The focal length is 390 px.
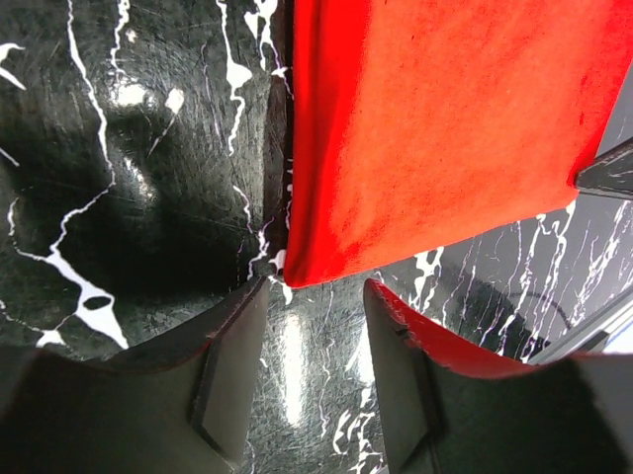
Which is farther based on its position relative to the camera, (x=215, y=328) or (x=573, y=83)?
(x=573, y=83)

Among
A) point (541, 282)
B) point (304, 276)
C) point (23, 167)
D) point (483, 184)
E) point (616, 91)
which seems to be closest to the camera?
point (23, 167)

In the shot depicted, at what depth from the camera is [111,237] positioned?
4.46 inches

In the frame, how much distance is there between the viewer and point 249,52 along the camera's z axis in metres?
0.117

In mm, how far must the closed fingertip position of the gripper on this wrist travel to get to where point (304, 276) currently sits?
7

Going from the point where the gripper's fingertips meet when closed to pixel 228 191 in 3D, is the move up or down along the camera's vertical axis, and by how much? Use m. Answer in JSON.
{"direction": "up", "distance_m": 0.036}

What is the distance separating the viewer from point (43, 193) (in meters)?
0.099

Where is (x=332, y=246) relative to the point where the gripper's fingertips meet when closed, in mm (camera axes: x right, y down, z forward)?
(8, -17, 1)

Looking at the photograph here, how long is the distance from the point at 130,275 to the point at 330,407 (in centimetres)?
14.0

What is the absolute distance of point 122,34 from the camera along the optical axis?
0.097m

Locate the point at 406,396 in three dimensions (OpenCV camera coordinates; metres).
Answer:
(0.020, 0.034, 0.085)

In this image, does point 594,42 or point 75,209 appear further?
point 594,42

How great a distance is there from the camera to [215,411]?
8.3cm

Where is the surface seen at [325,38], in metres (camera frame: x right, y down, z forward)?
(0.002, -0.064, 0.120)

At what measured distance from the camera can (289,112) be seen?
13.2cm

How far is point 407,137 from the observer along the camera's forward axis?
15.2 centimetres

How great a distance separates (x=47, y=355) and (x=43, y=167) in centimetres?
8.1

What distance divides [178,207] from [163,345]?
5.3cm

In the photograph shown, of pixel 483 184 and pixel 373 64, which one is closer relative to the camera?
pixel 373 64

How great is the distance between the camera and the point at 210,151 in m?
0.121

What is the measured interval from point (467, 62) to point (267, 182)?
95 mm

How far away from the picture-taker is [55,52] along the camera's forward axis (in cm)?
9.1

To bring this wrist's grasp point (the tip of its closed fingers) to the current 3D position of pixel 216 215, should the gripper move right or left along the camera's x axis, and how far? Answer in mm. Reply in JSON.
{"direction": "left", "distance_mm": 33}

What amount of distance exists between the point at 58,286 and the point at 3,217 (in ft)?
0.078

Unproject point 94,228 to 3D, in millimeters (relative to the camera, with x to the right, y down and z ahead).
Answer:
(-64, -3, 110)

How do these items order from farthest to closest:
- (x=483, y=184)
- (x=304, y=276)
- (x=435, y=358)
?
(x=483, y=184) → (x=304, y=276) → (x=435, y=358)

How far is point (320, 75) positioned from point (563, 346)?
1.536 ft
